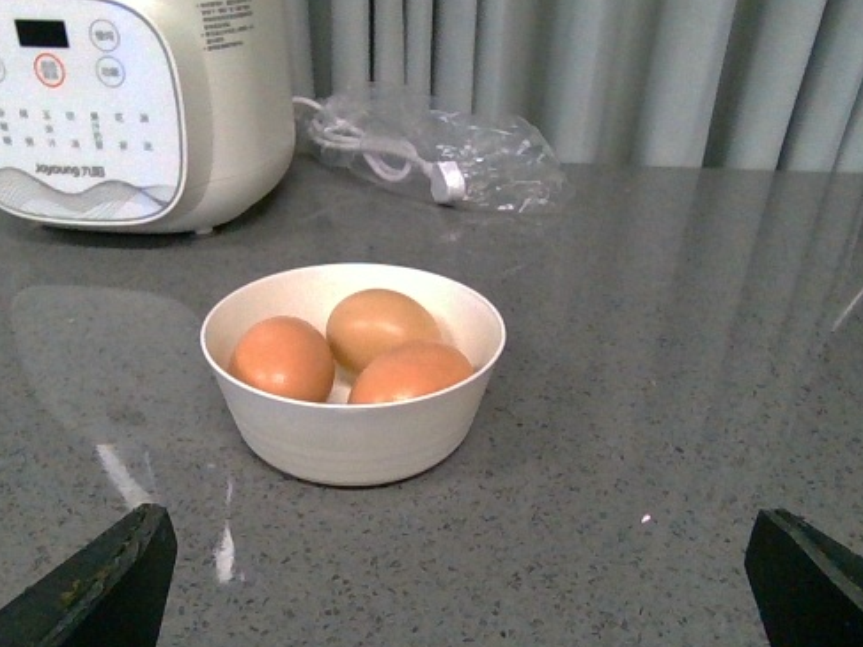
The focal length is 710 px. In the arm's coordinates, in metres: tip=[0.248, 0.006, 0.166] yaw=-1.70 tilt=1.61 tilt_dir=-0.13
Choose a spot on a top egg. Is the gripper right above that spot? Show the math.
Top egg: at (373, 323)
Spot straight below the gripper: below the picture
Offset right in the picture ≈ -0.018 m
Offset up in the picture ≈ 0.189 m
Picture right, in the arm's axes = (cos(yaw), sin(yaw)) = (cos(-1.70), sin(-1.70)) = (-0.129, -0.992)
Picture up, in the arm's axes = (-sin(yaw), cos(yaw)) = (0.992, -0.129)
Move = offset right * picture right + offset up * picture up = -0.018 * (-0.129, -0.992) + 0.189 * (0.992, -0.129) = (0.190, -0.007) m
New position = tip + move = (0.248, 0.006) + (0.190, -0.007) = (0.438, -0.001) m
Length of the move = sqrt(0.190^2 + (-0.007)^2) = 0.190 m
Lined up (within 0.02 m)? 0.190 >= 0.02, so no
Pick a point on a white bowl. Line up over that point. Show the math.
White bowl: at (341, 444)
Spot straight below the gripper: below the picture
Offset right in the picture ≈ -0.027 m
Offset up in the picture ≈ 0.124 m
Picture right, in the arm's axes = (cos(yaw), sin(yaw)) = (cos(-1.70), sin(-1.70)) = (-0.129, -0.992)
Picture up, in the arm's axes = (-sin(yaw), cos(yaw)) = (0.992, -0.129)
Move = offset right * picture right + offset up * picture up = -0.027 * (-0.129, -0.992) + 0.124 * (0.992, -0.129) = (0.126, 0.011) m
New position = tip + move = (0.248, 0.006) + (0.126, 0.011) = (0.374, 0.017) m
Length of the move = sqrt(0.126^2 + 0.011^2) = 0.126 m
Lined up to begin with (within 0.02 m)? 0.126 >= 0.02, so no
